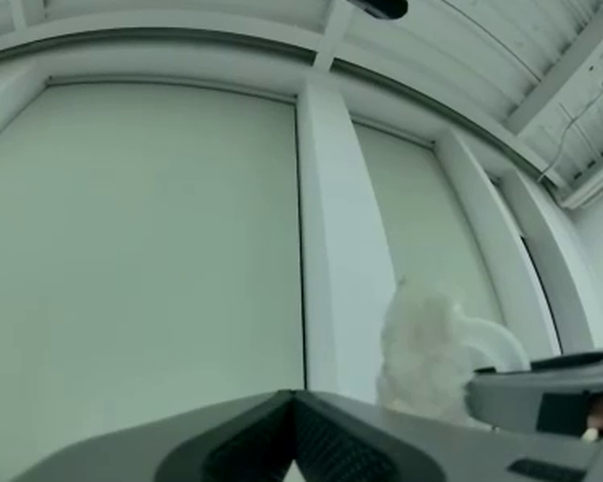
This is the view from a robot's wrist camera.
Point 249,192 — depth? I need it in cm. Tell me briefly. By my estimate, point 249,192 is 86.9 cm from the camera.
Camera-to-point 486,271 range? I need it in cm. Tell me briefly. The photo places point 486,271 at a depth of 113.6 cm.
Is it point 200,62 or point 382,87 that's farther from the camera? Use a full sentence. Between point 200,62 and point 382,87, the more distant from the lens is point 382,87.
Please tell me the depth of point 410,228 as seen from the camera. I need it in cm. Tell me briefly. The distance from the camera to point 410,228 is 106.9 cm.
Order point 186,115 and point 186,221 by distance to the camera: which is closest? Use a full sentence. Comparing point 186,115 and point 186,221, the smaller distance from the camera belongs to point 186,221.
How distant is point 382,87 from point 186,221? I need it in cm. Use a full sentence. Measured in 3D, the distance from point 186,221 to point 382,87 is 139.1 cm.
